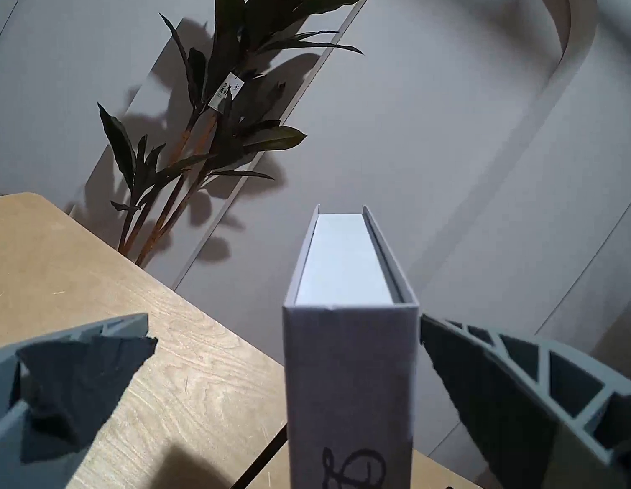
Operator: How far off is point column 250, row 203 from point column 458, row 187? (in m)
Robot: Around 0.853 m, point to point.
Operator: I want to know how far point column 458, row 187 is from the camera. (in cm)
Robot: Close to 164.4 cm.
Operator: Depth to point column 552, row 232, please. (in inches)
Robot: The camera is 59.0 in from point column 552, row 232.
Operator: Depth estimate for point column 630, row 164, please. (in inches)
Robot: Roughly 56.4 in from the viewpoint.
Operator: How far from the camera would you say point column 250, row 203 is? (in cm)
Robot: About 166.9 cm from the camera.
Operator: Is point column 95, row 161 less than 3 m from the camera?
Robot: yes
